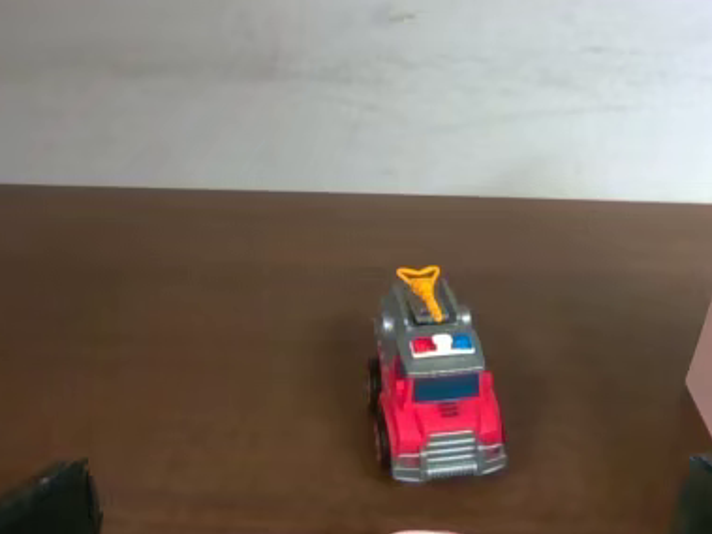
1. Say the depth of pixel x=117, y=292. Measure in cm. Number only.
47.0
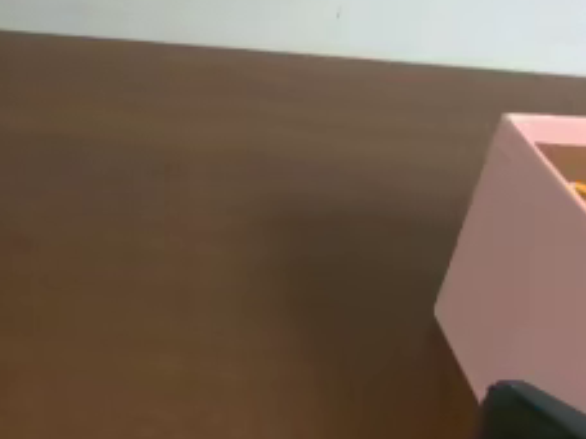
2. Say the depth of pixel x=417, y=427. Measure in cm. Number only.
35.1
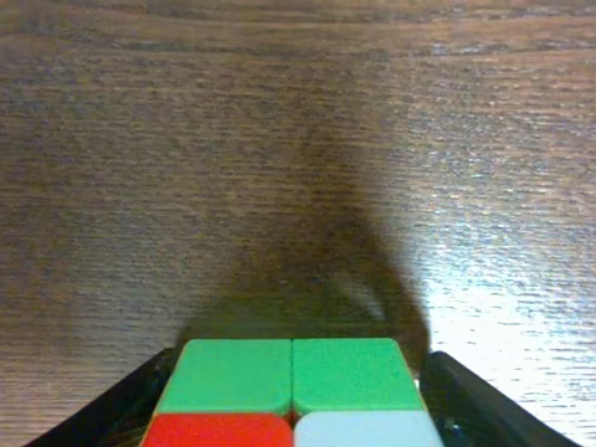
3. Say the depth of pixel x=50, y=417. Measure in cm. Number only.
10.1
